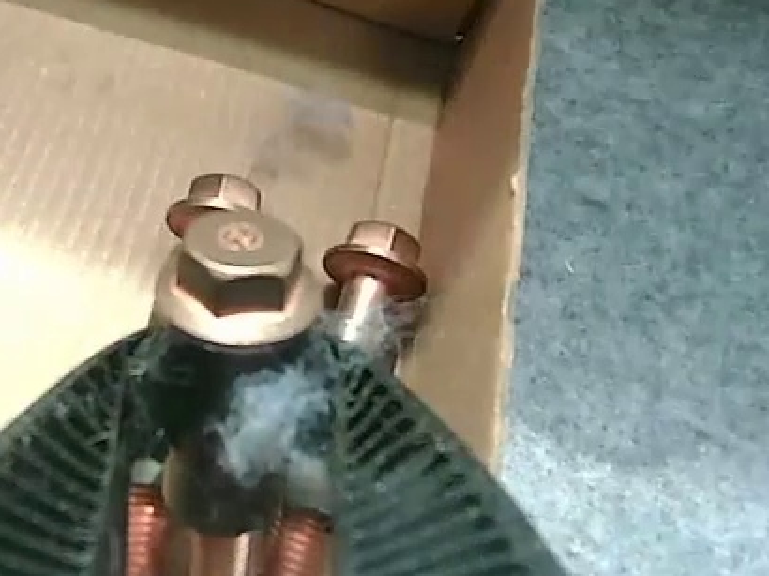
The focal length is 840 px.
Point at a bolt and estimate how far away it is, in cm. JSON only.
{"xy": [211, 192], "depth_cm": 17.1}
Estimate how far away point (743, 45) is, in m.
0.230
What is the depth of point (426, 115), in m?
0.201
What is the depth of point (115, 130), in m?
0.184
